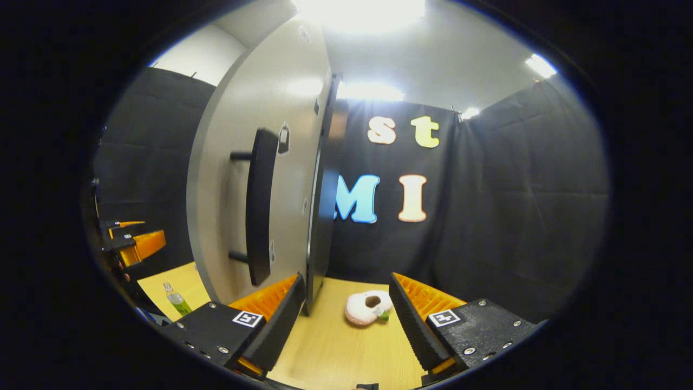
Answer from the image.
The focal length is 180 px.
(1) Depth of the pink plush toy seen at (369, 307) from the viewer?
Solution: 462 mm
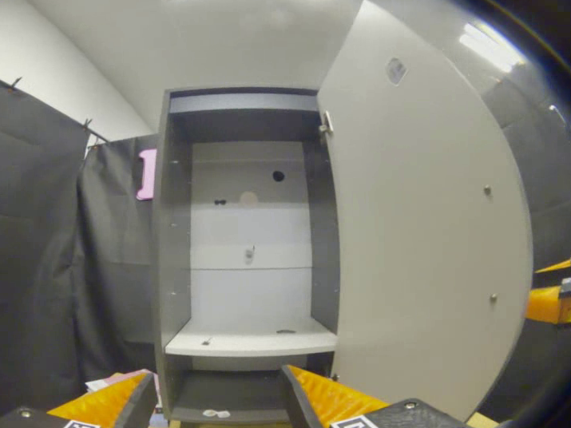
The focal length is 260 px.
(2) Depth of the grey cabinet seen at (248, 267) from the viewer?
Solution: 764 mm
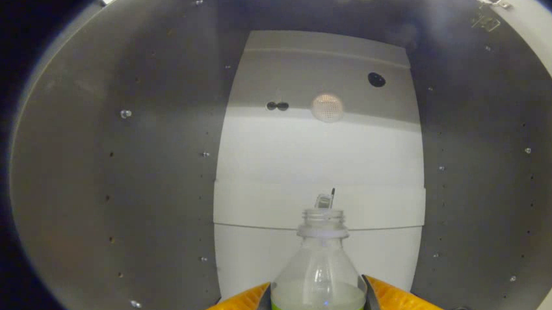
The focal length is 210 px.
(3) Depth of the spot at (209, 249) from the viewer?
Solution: 303 mm
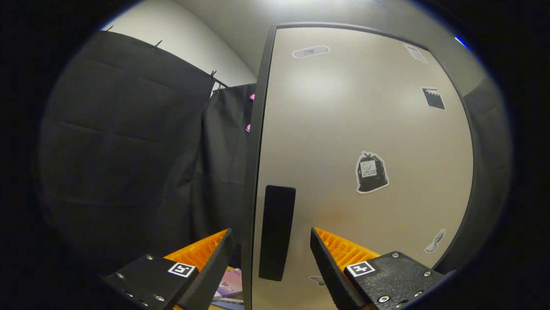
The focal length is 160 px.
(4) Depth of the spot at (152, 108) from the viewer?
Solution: 561 mm
